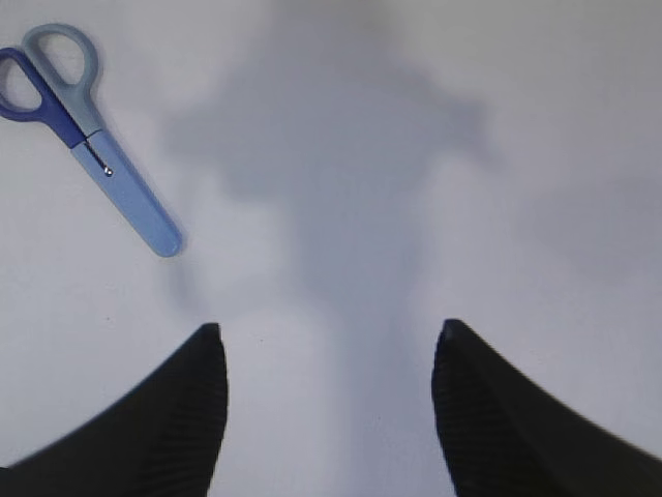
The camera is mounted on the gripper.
the camera and the point at 414,363 less than 40 centimeters apart? Return a boolean.
Answer: True
camera to the point at 619,479 distance pls
Answer: Approximately 6.1 centimeters
Give the depth of the point at 120,215 relative to the camera.
Answer: Approximately 25.6 centimeters
